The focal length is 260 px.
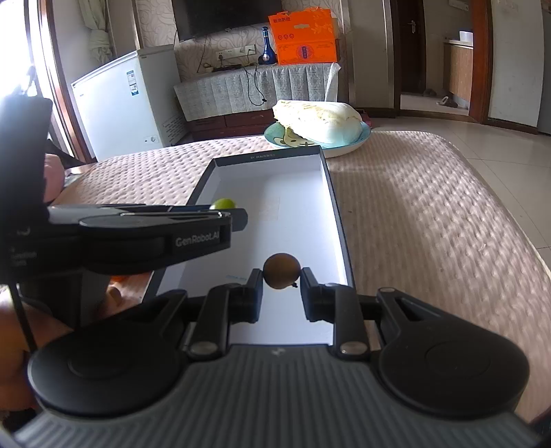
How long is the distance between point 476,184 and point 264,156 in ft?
1.112

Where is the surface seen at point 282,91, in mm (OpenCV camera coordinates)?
(17, -810, 1588)

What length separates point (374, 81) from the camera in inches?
69.40

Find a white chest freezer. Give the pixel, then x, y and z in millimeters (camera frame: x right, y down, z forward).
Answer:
(137, 102), at (-1032, -793, 1530)

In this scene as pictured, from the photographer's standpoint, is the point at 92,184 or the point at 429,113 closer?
the point at 92,184

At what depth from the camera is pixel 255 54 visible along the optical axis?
1.798 m

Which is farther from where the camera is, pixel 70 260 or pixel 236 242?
pixel 236 242

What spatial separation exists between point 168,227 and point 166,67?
2.122 m

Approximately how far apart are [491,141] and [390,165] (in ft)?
6.624

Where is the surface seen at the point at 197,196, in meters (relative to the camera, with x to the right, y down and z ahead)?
(-0.107, -0.020, 0.323)

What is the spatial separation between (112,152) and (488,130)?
3.376m

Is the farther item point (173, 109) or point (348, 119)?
point (173, 109)

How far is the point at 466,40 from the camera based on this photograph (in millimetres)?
1745

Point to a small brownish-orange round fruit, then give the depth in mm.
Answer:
(281, 270), 139 mm

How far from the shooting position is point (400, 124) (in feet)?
6.109

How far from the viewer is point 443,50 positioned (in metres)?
2.246

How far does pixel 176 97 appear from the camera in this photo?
6.045ft

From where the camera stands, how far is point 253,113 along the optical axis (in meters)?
1.713

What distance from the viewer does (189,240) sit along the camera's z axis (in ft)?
0.362
